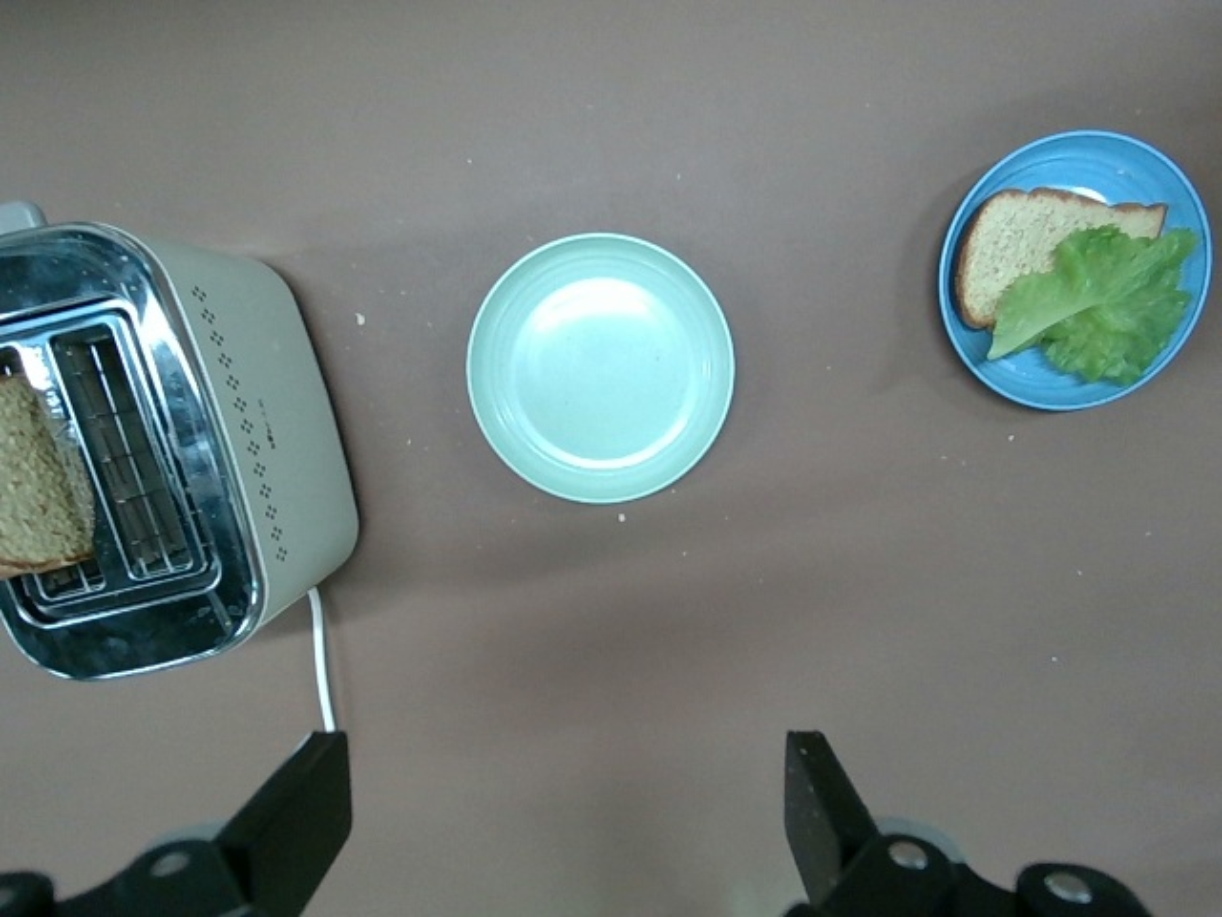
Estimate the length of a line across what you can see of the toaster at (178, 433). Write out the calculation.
Actual size ≈ 24.1 cm
Edges: (178, 245), (178, 663)
Apparent size = 663 - 245 = 418 px
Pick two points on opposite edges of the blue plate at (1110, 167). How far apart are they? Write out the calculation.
Actual size ≈ 20.0 cm
Edges: (1075, 132), (1075, 407)
Apparent size = 407 - 132 = 275 px
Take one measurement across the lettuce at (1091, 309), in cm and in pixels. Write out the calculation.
Actual size ≈ 10.5 cm
Edges: (1079, 372), (1108, 226)
Apparent size = √((1108 - 1079)² + (372 - 226)²) = 149 px
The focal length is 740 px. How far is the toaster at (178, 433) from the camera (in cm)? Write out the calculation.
Depth = focal length · actual size / apparent size = 740 · 24.1 / 418 = 42.7 cm
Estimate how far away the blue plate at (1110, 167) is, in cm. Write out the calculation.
Depth = focal length · actual size / apparent size = 740 · 20.0 / 275 = 53.8 cm
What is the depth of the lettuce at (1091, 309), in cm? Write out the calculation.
Depth = focal length · actual size / apparent size = 740 · 10.5 / 149 = 52.1 cm
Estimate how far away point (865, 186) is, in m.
0.551
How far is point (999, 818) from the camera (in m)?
0.633
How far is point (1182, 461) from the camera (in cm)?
58.3
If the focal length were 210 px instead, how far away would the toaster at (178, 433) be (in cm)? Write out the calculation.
Depth = focal length · actual size / apparent size = 210 · 24.1 / 418 = 12.1 cm
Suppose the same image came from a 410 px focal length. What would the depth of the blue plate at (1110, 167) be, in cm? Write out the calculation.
Depth = focal length · actual size / apparent size = 410 · 20.0 / 275 = 29.8 cm
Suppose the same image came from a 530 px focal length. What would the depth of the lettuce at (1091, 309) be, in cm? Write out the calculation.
Depth = focal length · actual size / apparent size = 530 · 10.5 / 149 = 37.3 cm
